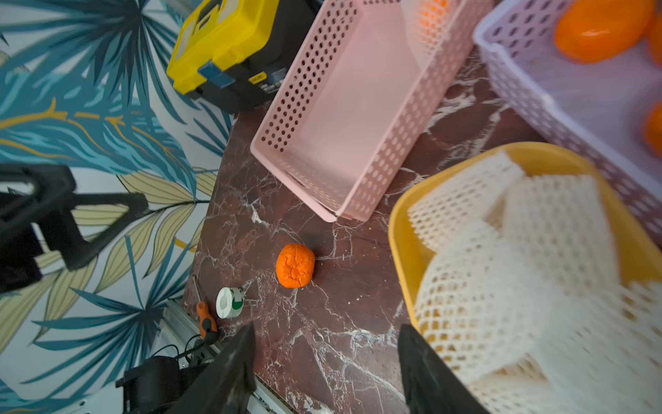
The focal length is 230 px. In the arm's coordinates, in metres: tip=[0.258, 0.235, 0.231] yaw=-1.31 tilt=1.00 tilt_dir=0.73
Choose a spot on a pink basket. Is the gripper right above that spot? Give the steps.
Pink basket: pixel (382, 55)
Going straight down, the gripper lands at: (422, 319)
Error right in the picture ≈ -0.022 m
Error up in the picture ≈ 0.384 m
Picture right, in the arm's axes = (cos(yaw), sin(yaw)) = (cos(-1.31), sin(-1.31)) = (0.258, -0.966)
Picture up, in the arm's axes = (-sin(yaw), cos(yaw)) = (0.966, 0.258)
Move = error right * picture right + error up * picture up = -0.022 * (0.258, -0.966) + 0.384 * (0.966, 0.258) = (0.365, 0.120) m
Target = tip + move = (0.258, 0.235) + (0.365, 0.120) = (0.623, 0.355) m
Distance to move = sqrt(0.365^2 + 0.120^2) = 0.384 m
Lined up (within 0.02 m)? 0.384 >= 0.02, so no
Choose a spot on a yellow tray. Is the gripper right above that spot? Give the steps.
Yellow tray: pixel (541, 158)
Going straight down, the gripper lands at: (422, 319)
Error right in the picture ≈ 0.112 m
Error up in the picture ≈ 0.118 m
Picture right, in the arm's axes = (cos(yaw), sin(yaw)) = (cos(-1.31), sin(-1.31)) = (0.258, -0.966)
Picture up, in the arm's axes = (-sin(yaw), cos(yaw)) = (0.966, 0.258)
Move = error right * picture right + error up * picture up = 0.112 * (0.258, -0.966) + 0.118 * (0.966, 0.258) = (0.143, -0.078) m
Target = tip + move = (0.258, 0.235) + (0.143, -0.078) = (0.401, 0.157) m
Distance to move = sqrt(0.143^2 + (-0.078)^2) = 0.163 m
Lined up (within 0.02 m)? 0.163 >= 0.02, so no
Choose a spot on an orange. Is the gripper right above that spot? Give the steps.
Orange: pixel (295, 263)
Going straight down, the gripper lands at: (422, 319)
Error right in the picture ≈ -0.181 m
Error up in the picture ≈ 0.065 m
Picture right, in the arm's axes = (cos(yaw), sin(yaw)) = (cos(-1.31), sin(-1.31)) = (0.258, -0.966)
Picture up, in the arm's axes = (-sin(yaw), cos(yaw)) = (0.966, 0.258)
Move = error right * picture right + error up * picture up = -0.181 * (0.258, -0.966) + 0.065 * (0.966, 0.258) = (0.016, 0.192) m
Target = tip + move = (0.258, 0.235) + (0.016, 0.192) = (0.274, 0.427) m
Distance to move = sqrt(0.016^2 + 0.192^2) = 0.193 m
Lined up (within 0.02 m)? 0.193 >= 0.02, so no
